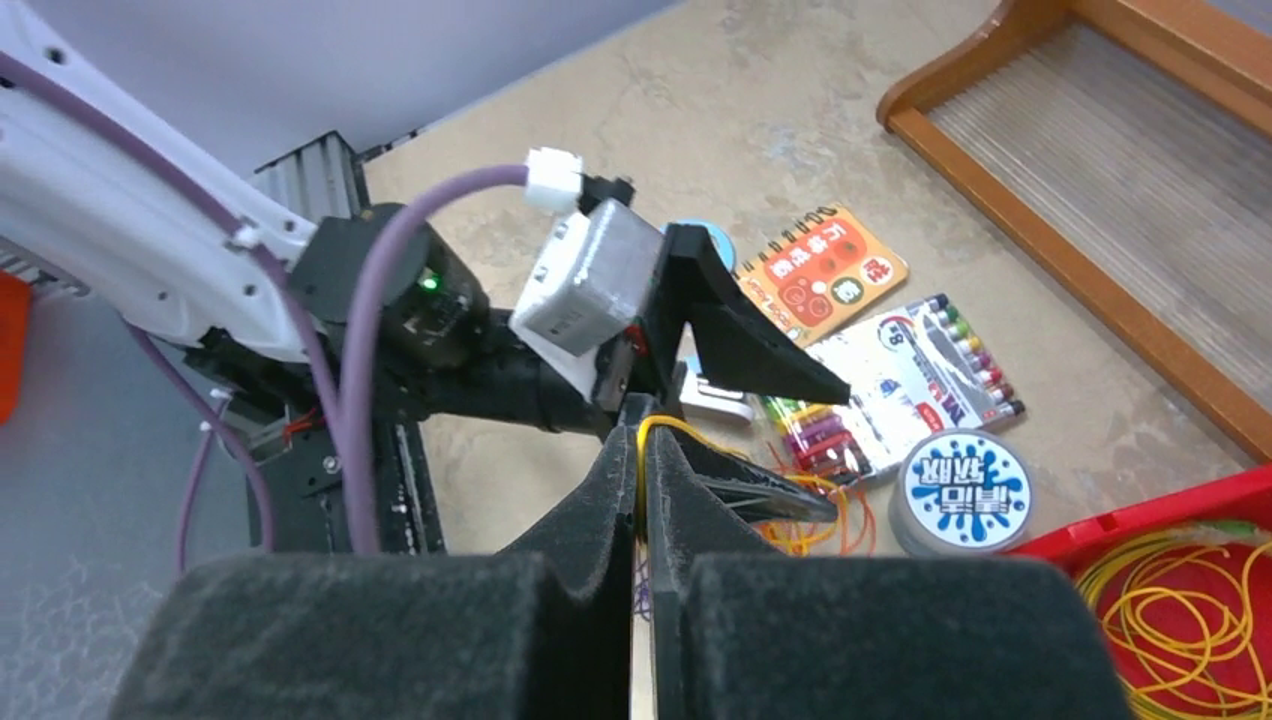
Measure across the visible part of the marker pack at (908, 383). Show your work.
Physical span ≈ 14.5 cm
Endpoints: (777, 444), (984, 348)
Span in pixels = √((984 − 777)² + (444 − 348)²) = 228 px
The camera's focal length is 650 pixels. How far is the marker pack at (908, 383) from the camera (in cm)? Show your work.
Depth = focal length × physical span ÷ span in pixels = 650 × 14.5 ÷ 228 = 41.3 cm
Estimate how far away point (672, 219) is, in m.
0.529
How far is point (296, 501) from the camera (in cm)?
49.4
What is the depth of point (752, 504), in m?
0.290
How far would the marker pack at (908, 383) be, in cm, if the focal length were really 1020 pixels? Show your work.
Depth = focal length × physical span ÷ span in pixels = 1020 × 14.5 ÷ 228 = 64.9 cm
